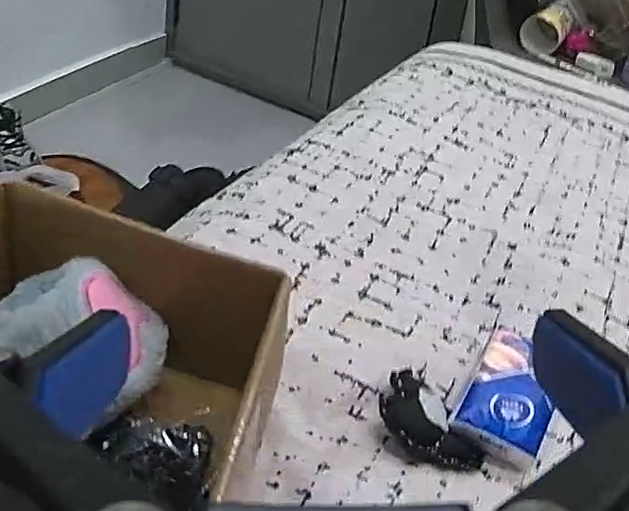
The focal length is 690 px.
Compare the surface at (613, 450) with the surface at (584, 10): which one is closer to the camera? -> surface at (613, 450)
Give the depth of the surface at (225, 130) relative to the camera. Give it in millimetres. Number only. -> 1559
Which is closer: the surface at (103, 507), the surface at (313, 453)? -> surface at (103, 507)
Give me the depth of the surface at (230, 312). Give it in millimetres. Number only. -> 339
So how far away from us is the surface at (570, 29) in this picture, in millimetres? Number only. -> 963
